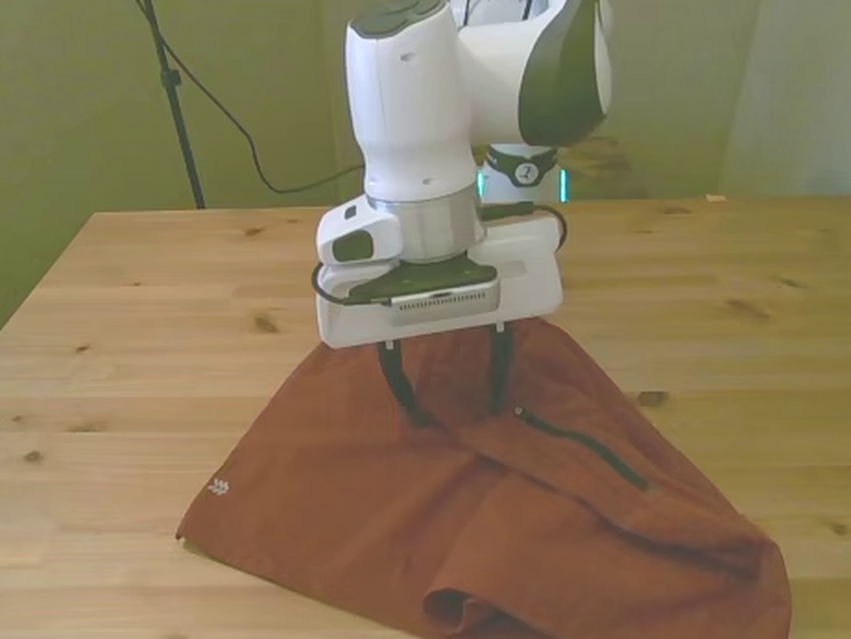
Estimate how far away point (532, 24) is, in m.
0.545
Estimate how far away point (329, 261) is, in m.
0.544
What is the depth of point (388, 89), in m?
0.483
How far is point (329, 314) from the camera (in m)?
0.577
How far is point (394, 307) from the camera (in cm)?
57.9
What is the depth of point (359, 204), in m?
0.578
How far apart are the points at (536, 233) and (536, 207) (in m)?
0.021
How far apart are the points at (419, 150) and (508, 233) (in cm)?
10.8
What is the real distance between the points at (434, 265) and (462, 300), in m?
0.047
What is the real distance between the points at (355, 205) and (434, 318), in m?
0.112
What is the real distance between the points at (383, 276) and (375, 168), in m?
0.091
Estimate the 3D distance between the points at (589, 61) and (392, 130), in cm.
15.5
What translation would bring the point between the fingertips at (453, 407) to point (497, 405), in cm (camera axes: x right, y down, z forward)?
3.9, -0.4, -1.2
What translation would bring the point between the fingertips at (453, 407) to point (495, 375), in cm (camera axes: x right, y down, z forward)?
3.5, -3.2, -2.5
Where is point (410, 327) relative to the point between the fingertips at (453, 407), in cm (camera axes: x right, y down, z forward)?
-3.8, -7.7, -5.8
